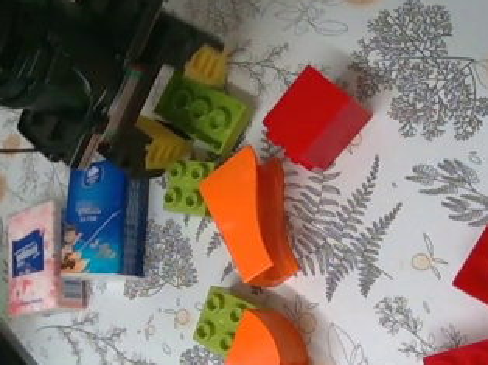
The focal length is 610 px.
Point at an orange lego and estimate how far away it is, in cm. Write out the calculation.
Pixel: (246, 191)
Endpoints: (231, 158), (287, 276)
Span in pixels = sqrt((287 - 231)**2 + (276 - 158)**2) = 131 px
Actual span ~ 6.9 cm
Depth = focal length * actual span / span in pixels = 610 * 6.9 / 131 = 32.1 cm
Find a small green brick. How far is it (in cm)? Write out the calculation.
Pixel: (201, 111)
Endpoints: (189, 134), (215, 90)
Span in pixels = sqrt((215 - 189)**2 + (134 - 90)**2) = 51 px
Actual span ~ 3.1 cm
Depth = focal length * actual span / span in pixels = 610 * 3.1 / 51 = 37.1 cm
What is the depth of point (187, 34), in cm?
30.2
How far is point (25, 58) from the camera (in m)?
0.260
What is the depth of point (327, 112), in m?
0.297
